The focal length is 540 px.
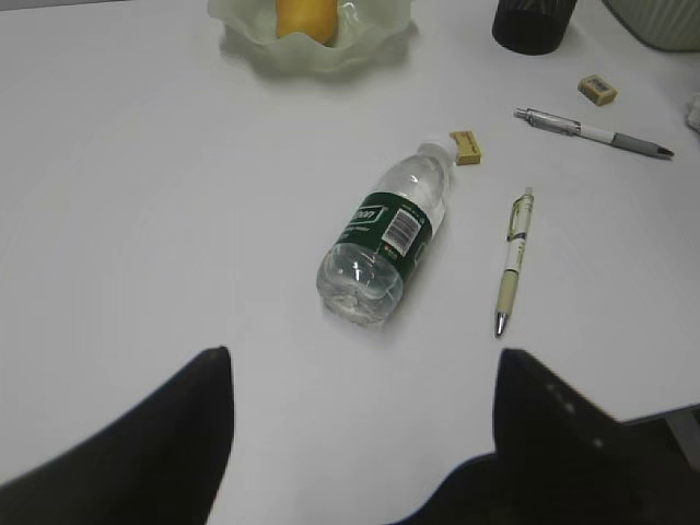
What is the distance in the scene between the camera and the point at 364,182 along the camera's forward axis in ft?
1.525

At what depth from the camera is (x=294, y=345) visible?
1.213ft

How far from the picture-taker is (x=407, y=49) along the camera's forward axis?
58.7 cm

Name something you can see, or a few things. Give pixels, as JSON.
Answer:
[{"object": "water bottle", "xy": [387, 235]}]

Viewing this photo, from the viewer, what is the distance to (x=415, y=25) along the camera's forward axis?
61.6cm

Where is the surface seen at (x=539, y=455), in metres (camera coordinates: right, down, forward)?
(0.033, 0.037, 0.094)

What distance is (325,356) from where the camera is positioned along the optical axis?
14.39 inches

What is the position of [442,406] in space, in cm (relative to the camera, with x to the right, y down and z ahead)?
(5.9, 10.5, 34.8)

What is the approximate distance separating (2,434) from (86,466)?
0.320 meters

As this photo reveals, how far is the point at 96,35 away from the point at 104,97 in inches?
4.38

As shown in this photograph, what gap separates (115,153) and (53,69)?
0.150m

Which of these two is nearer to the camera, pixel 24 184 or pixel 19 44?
pixel 24 184

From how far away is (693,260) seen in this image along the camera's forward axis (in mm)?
425

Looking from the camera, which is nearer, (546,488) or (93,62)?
(546,488)

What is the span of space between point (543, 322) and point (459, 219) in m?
0.105

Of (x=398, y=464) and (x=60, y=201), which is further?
(x=60, y=201)

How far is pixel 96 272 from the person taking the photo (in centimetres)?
40.0

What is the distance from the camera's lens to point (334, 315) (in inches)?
15.12
